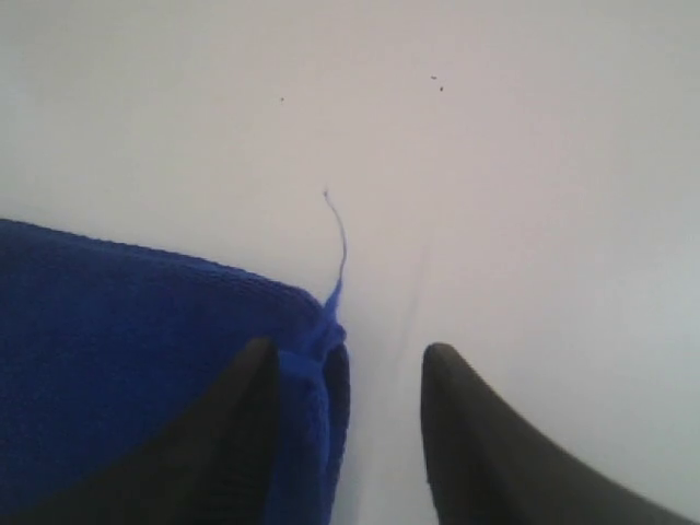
<question>How far ahead, along the approach direction, is the plush towel at <117, 333> from the gripper fingers? No need to be exact.</question>
<answer>4 cm</answer>
<question>In this wrist-cam shot, is the plush towel at <117, 333> on the left or the right side of the fingers?</question>
<answer>left</answer>
